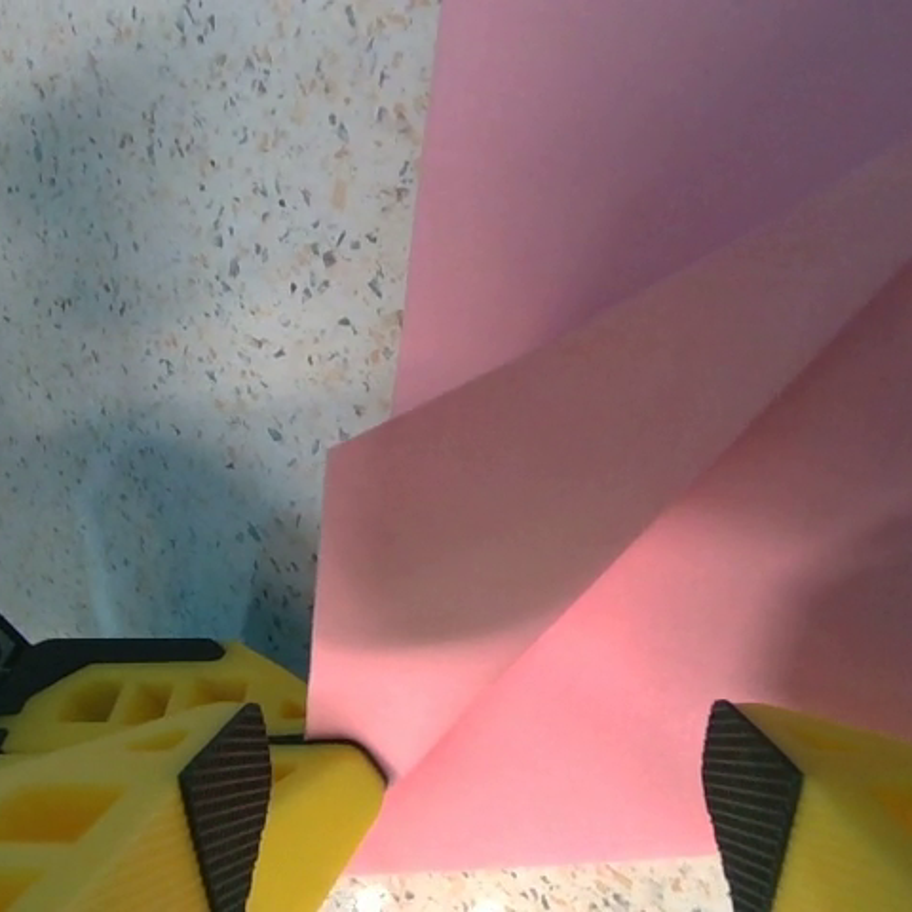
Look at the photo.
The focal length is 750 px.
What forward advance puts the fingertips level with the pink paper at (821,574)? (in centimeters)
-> 1.0 centimeters.
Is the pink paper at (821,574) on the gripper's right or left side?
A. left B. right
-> B. right
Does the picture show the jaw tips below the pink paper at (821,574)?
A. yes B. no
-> A. yes
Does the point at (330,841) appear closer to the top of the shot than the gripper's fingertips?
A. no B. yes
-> A. no
